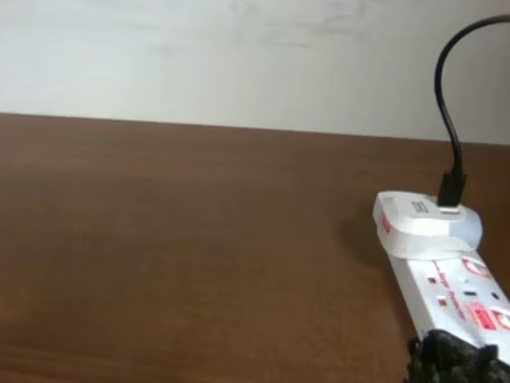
- Answer true or false: in the wrist camera view, the gripper is to the right of the white adapter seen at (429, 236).
- False.
- If one arm comes in from the left edge of the photo and another from the right, which arm is farther from the white adapter, left or right?
- Left.
